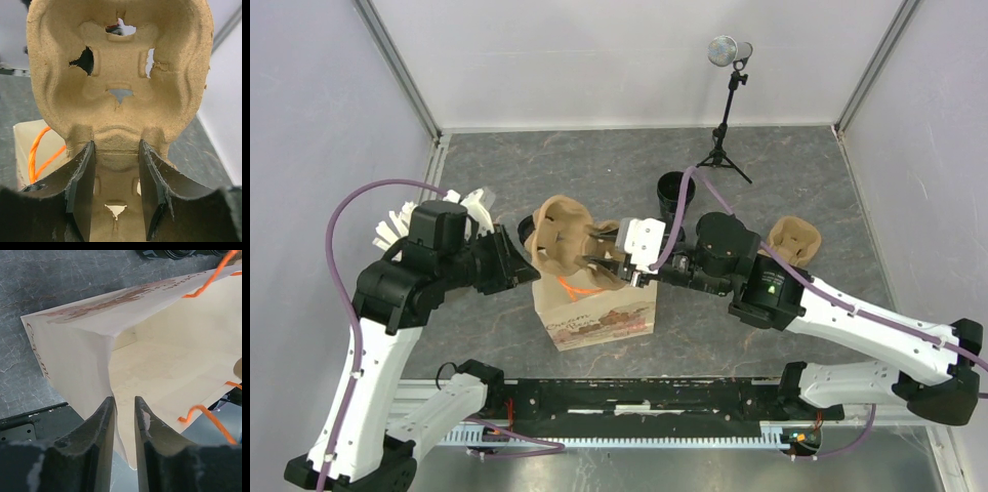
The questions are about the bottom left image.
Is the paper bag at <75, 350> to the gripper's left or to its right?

Left

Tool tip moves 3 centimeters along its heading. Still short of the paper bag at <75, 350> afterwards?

Yes

